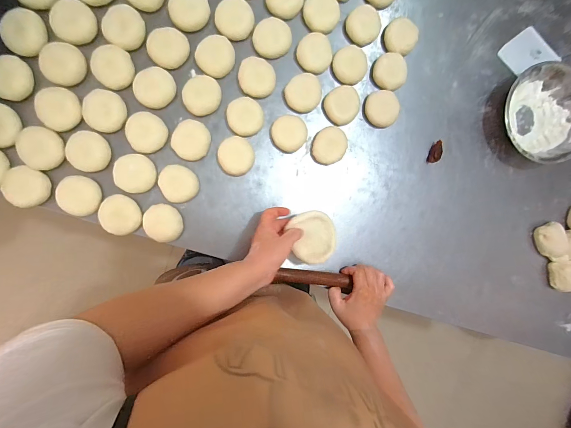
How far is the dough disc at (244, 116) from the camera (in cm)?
53.3
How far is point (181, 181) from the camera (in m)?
0.515
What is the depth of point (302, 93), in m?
0.540
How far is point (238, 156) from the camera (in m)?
0.530
